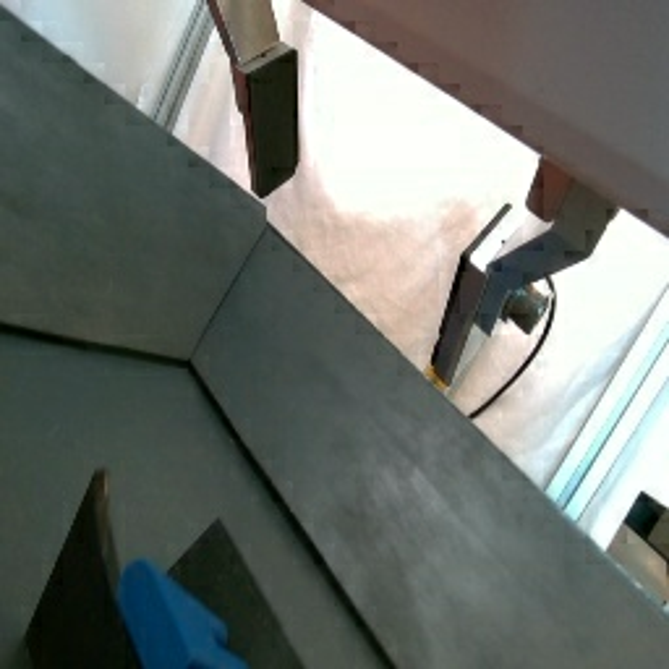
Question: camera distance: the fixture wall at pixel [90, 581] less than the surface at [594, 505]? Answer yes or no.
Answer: Yes.

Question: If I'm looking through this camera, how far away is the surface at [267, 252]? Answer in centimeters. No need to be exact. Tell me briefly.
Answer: The surface at [267, 252] lies at roughly 59 centimeters from the camera.

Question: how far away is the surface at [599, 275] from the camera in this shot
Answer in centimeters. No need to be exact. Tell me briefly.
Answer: From the lens, the surface at [599, 275] is about 49 centimeters away.

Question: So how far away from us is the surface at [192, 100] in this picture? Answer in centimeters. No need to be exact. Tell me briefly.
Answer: Along the camera's viewing axis, the surface at [192, 100] is 92 centimeters out.

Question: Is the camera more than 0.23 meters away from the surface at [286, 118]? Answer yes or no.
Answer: No.

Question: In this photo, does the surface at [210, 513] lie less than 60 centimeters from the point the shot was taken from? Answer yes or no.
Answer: Yes.

